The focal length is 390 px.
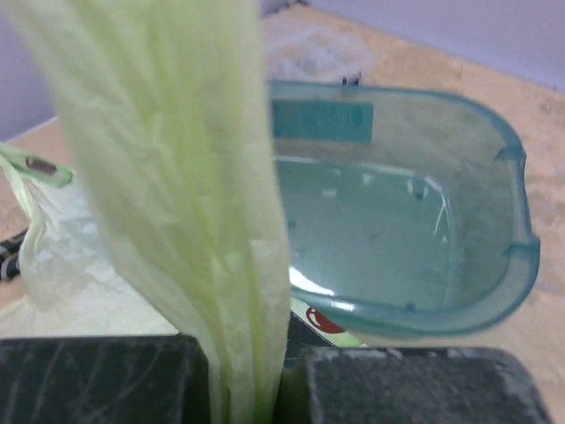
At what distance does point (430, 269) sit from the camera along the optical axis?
13.69 inches

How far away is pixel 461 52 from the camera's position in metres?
0.59

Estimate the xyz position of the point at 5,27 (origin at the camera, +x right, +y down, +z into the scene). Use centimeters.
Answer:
(-39.1, -26.2, 51.9)

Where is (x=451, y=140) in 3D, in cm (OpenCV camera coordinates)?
(16.4, -7.0, 38.5)

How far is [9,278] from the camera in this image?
37.3cm

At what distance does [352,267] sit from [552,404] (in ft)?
0.55

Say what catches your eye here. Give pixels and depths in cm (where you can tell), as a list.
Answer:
- teal tub [407, 220]: 38.5 cm
- plastic bag [167, 176]

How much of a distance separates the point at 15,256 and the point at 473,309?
0.42 m

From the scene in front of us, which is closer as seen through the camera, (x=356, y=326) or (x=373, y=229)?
(x=356, y=326)

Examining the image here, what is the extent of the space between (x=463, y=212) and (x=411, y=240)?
62mm

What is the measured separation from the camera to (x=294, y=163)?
0.45 meters

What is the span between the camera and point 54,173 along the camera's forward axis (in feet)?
0.86

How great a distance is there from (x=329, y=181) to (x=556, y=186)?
0.23m

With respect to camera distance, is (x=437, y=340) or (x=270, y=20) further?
(x=270, y=20)

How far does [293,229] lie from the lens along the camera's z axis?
0.39m

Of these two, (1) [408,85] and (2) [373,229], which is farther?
(1) [408,85]

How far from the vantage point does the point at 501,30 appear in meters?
0.55

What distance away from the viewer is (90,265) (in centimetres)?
25.2
